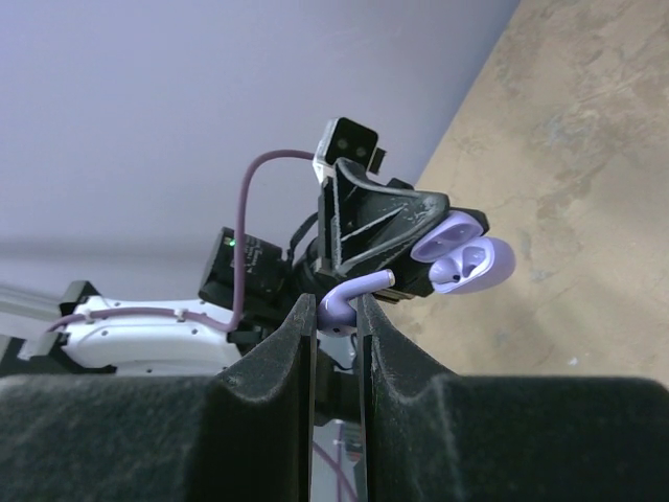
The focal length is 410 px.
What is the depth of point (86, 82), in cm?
57.7
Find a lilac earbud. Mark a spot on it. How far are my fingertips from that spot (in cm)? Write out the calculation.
Where the fingertips would meet: pixel (338, 300), depth ≈ 15.0 cm
Lilac earbud: pixel (338, 318), depth ≈ 14.6 cm
Forward = object depth − fingertip depth = 14.6 − 15.0 = -0.4 cm
Right of the fingertips ≈ 0.0 cm
Down from the fingertips ≈ 0.6 cm
Straight-line distance = √(forward² + right² + down²) = √((-0.4)² + 0.0² + 0.6²) = 0.7 cm
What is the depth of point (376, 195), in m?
0.27
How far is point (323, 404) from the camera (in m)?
0.52
